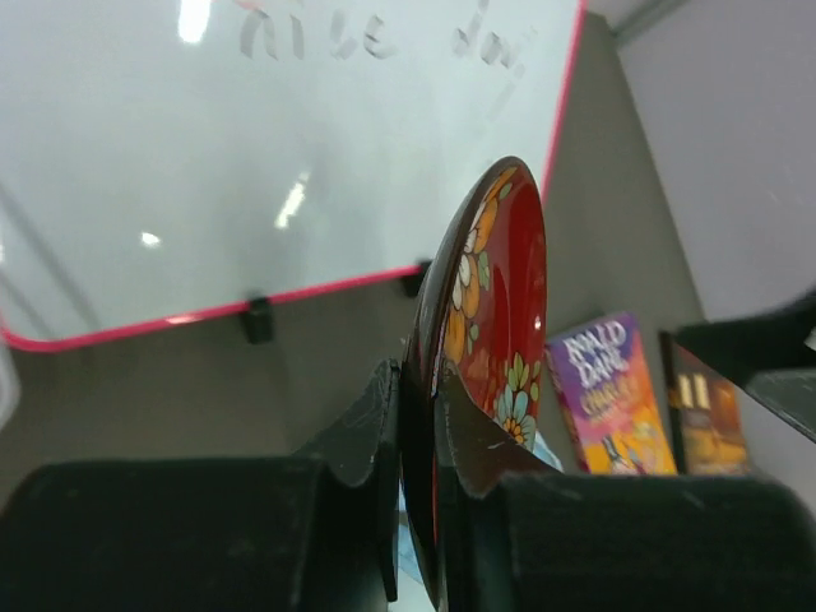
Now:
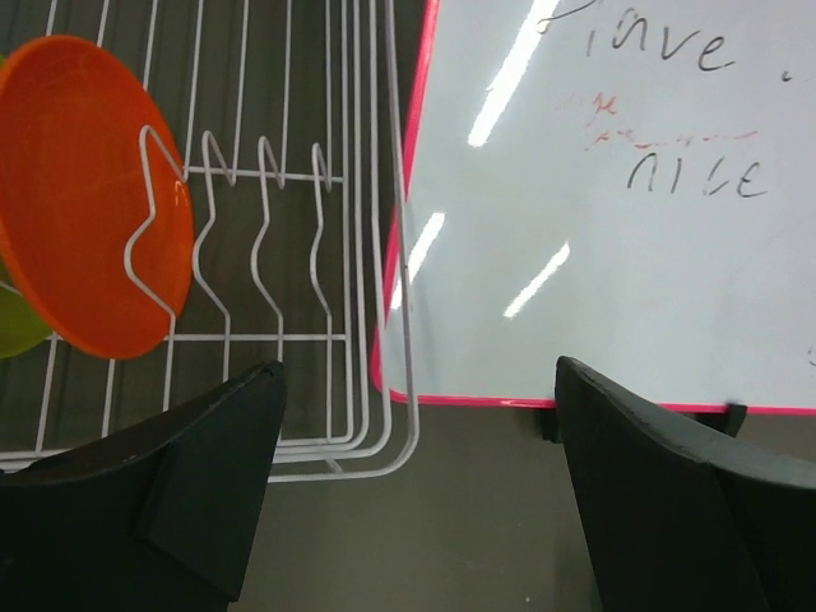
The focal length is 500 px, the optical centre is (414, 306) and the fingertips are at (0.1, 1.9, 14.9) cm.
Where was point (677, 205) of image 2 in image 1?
[307, 74]
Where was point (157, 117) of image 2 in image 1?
out of view
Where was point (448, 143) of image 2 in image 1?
out of view
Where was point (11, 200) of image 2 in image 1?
out of view
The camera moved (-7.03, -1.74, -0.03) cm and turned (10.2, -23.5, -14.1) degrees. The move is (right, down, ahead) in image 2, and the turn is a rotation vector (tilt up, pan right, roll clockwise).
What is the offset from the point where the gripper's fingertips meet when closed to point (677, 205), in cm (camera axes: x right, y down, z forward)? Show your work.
In image 1: (307, 74)
Lens distortion: small
Corrected for the turn = (307, 74) rotated by (-10.2, 23.5, 14.1) degrees = (561, 179)
Disparity in x = 561 − 677 = -116 px
Pixels from centre = 561 − 414 = 147 px
Depth = (focal length × move right − pixels from centre × move ahead) ÷ disparity = (500 × (-7.03) − 147 × (-0.03)) ÷ (-116) = (-3515 − (-4.41)) ÷ (-116) = -3510.59 ÷ (-116) = 30.3 cm
Right of the camera ≈ 16.1 cm
Down from the camera ≈ -6.2 cm
From the fingertips = (right, down, depth) − fingertips = (16.1, -6.2, 30.3) − (0.1, 1.9, 14.9) = (16.0, -8.1, 15.4) cm
Between the fingers? no
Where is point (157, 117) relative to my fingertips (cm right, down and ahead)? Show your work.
In image 1: out of view, so can't triangulate
Estimated depth ≈ 28.8 cm
Right of the camera ≈ -15.0 cm
Down from the camera ≈ -11.0 cm
From the fingertips = (right, down, depth) − fingertips = (-15.0, -11.0, 28.8) − (0.1, 1.9, 14.9) = (-15.1, -12.9, 13.9) cm
Between the fingers? no
